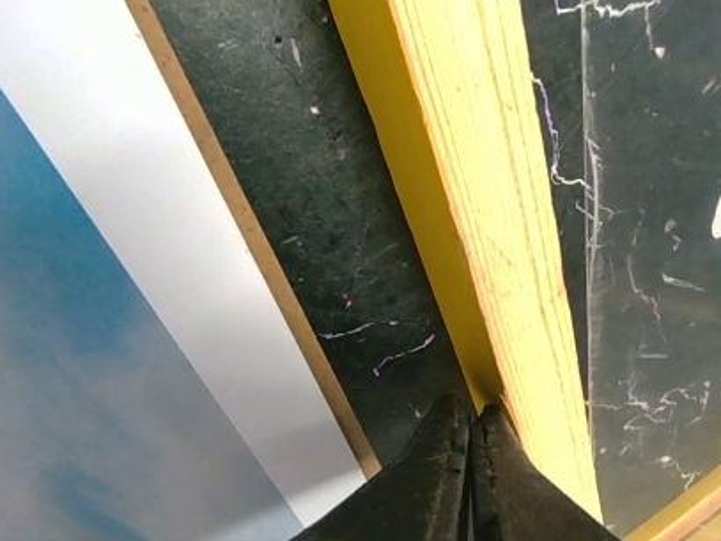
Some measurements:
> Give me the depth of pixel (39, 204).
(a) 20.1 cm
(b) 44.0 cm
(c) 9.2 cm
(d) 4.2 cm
(c) 9.2 cm
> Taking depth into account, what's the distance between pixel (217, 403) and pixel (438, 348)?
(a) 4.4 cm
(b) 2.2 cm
(a) 4.4 cm
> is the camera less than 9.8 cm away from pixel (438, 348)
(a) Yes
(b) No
(b) No
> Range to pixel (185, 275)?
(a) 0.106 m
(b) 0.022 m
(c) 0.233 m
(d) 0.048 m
(a) 0.106 m
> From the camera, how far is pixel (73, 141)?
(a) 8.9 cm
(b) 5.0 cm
(a) 8.9 cm
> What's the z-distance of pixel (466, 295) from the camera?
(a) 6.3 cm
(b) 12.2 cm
(b) 12.2 cm
